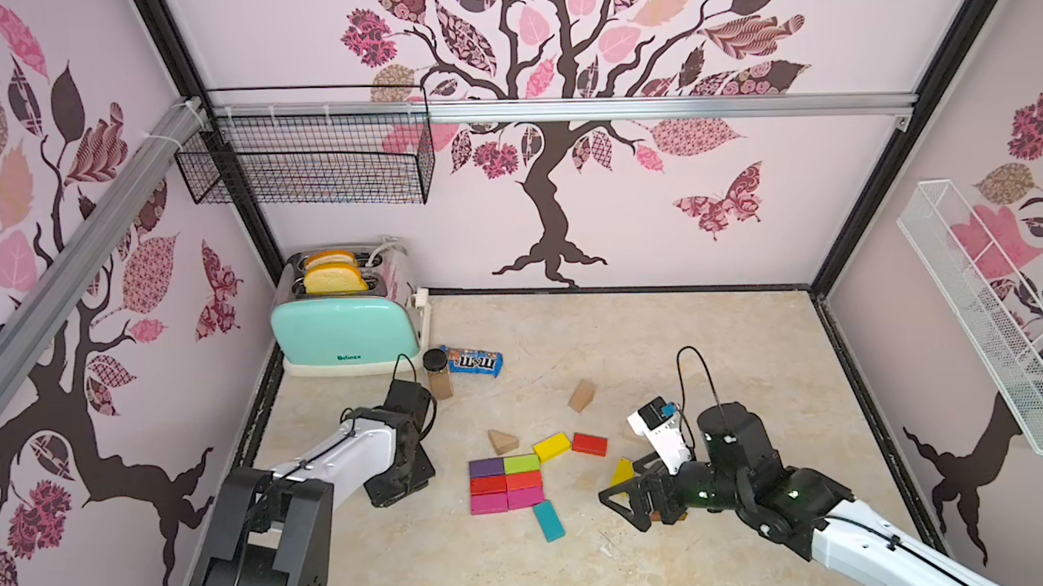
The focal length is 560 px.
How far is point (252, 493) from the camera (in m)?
0.479
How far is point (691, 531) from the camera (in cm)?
89.2
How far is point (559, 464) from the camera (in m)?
0.970
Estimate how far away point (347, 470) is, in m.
0.565
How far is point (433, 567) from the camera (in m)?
0.865
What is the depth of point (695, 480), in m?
0.677
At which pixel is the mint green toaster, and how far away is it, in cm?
(345, 306), 97.0 cm
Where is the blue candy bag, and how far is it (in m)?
(465, 360), 1.100 m
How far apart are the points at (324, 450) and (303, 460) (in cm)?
2.3
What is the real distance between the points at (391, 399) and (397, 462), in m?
0.120
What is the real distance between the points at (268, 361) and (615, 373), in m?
0.724
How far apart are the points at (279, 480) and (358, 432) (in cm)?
14.3
